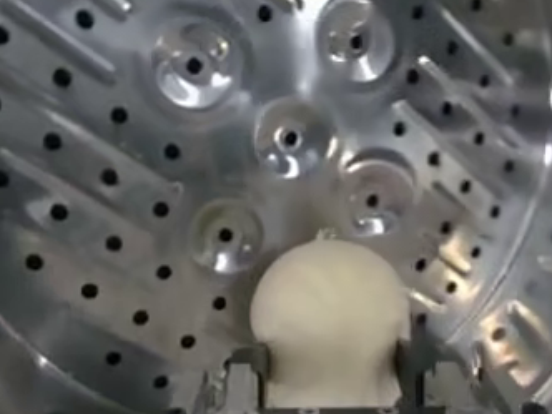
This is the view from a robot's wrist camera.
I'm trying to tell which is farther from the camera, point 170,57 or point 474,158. point 474,158
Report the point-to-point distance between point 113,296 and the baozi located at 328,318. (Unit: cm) ~9.0 cm
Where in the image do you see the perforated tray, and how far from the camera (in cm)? 275,132, 23.8 cm
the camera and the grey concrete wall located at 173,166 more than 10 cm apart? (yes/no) The camera can't see the grey concrete wall from here.
